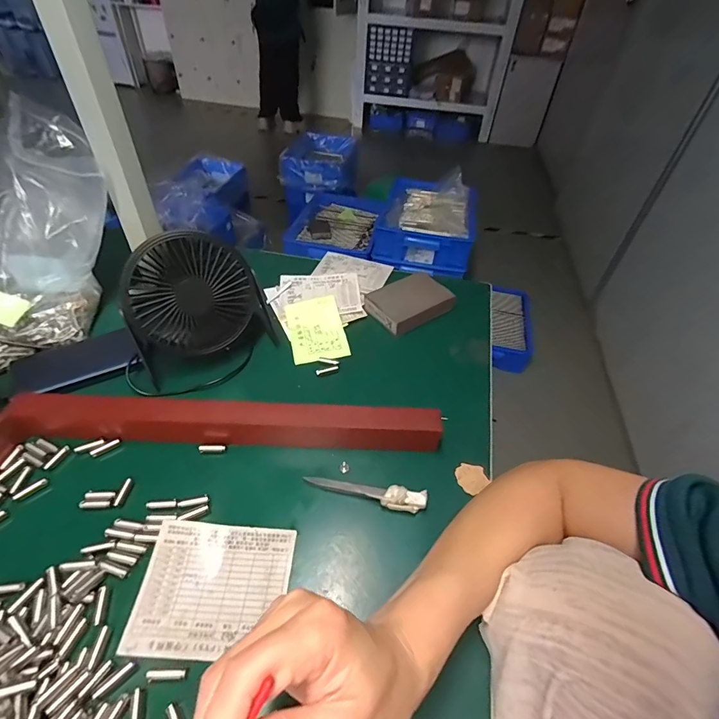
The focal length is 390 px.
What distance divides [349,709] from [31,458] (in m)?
0.366

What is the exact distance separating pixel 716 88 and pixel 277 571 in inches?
72.65

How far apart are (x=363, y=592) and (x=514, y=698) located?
11.4 centimetres

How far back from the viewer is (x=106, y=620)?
279mm

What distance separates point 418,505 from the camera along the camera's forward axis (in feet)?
1.100

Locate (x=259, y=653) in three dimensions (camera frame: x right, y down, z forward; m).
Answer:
(-0.038, 0.113, 0.151)

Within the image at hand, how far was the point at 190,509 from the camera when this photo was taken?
0.333 metres

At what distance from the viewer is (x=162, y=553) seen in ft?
1.017

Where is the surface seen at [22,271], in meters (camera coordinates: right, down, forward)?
(-0.401, -0.104, 0.469)

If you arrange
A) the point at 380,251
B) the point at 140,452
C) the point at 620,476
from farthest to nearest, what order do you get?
the point at 380,251
the point at 140,452
the point at 620,476

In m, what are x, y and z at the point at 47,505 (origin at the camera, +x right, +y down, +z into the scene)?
(-0.270, 0.126, 0.341)

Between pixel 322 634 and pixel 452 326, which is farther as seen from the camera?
pixel 452 326

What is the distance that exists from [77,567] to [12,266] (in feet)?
1.205

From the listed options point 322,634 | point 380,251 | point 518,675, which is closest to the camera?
point 322,634

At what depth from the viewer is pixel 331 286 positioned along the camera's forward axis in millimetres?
556

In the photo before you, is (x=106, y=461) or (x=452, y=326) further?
(x=452, y=326)

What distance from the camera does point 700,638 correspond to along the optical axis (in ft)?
0.621

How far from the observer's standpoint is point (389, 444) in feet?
1.228

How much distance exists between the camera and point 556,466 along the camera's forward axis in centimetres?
30.9

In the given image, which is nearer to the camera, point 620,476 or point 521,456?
point 620,476

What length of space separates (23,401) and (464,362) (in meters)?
0.457

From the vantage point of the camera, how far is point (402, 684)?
0.594 ft

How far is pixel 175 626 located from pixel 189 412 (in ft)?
0.547
